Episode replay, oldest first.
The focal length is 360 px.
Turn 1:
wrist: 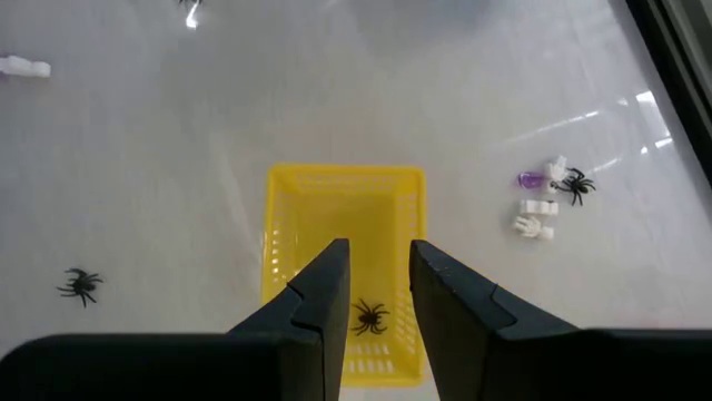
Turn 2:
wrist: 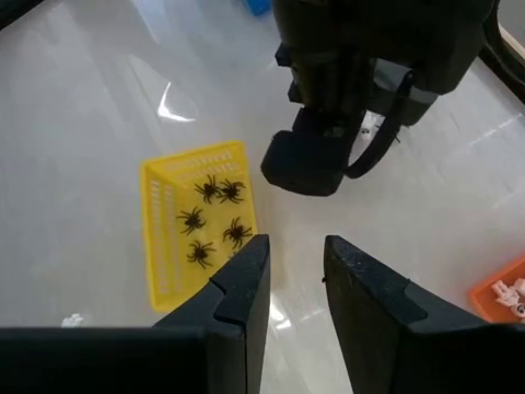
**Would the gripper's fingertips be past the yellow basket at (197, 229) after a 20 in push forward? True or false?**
True

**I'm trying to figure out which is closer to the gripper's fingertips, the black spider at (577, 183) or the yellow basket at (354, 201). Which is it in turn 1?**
The yellow basket

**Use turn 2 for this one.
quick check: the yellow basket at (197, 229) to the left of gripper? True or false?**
True

